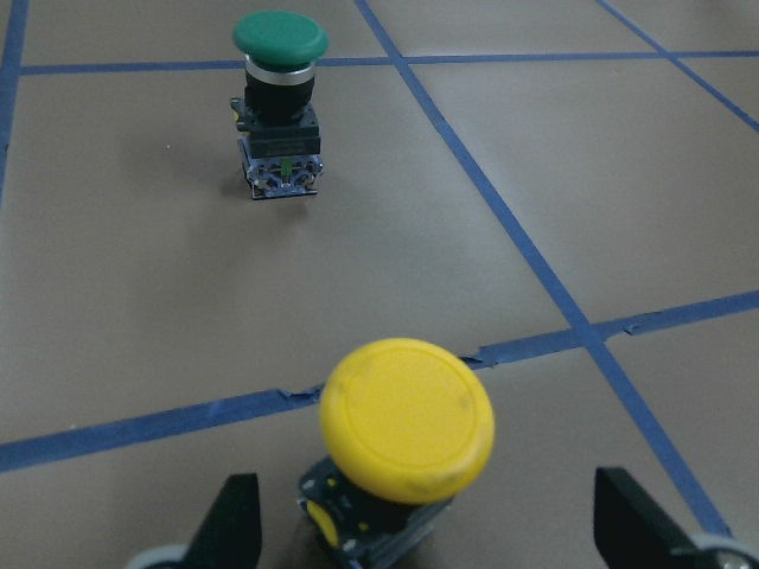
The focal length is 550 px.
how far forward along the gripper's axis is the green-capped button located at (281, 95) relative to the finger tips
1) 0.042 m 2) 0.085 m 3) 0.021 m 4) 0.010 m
2
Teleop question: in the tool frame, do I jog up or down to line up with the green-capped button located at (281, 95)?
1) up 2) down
1
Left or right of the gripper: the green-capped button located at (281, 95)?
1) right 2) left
2
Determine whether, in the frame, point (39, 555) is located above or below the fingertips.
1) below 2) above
1
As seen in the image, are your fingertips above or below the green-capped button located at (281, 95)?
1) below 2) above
1
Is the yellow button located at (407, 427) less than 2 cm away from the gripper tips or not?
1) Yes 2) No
2
